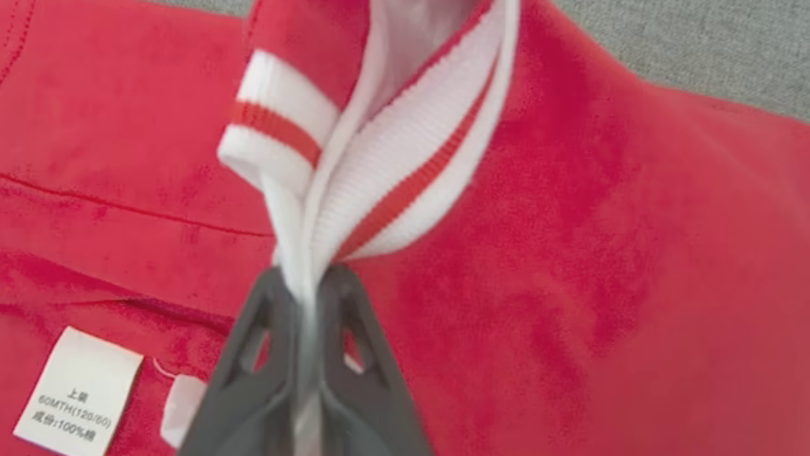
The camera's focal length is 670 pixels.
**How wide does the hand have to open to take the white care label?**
Roughly 2.5 cm.

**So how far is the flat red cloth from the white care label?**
Just about 15.2 cm.

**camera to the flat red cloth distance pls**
I'd say 16.3 cm.

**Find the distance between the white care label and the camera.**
18.1 cm.

